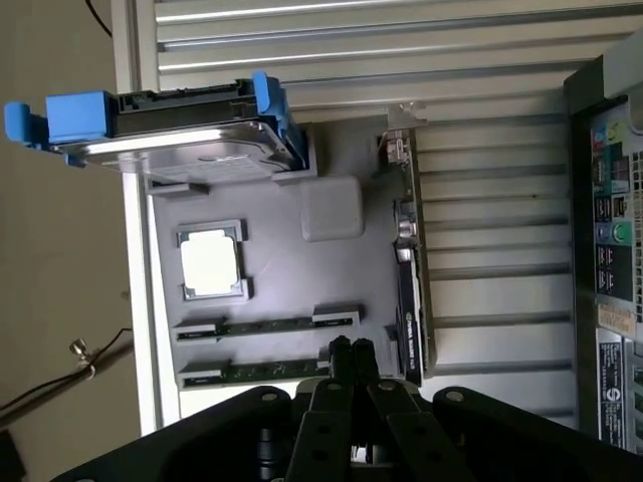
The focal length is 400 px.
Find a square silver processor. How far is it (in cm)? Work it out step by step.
Position in the image: (208, 245)
Edge pixels: (209, 223), (216, 297)
Size in the image = √((216 - 209)² + (297 - 223)²) = 74 px
Real size ≈ 5.9 cm
Distance = focal length · real size / size in the image = 400 · 5.9 / 74 = 31.9 cm
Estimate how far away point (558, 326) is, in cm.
31.5
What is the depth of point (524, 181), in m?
0.312
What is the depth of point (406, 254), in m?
0.241
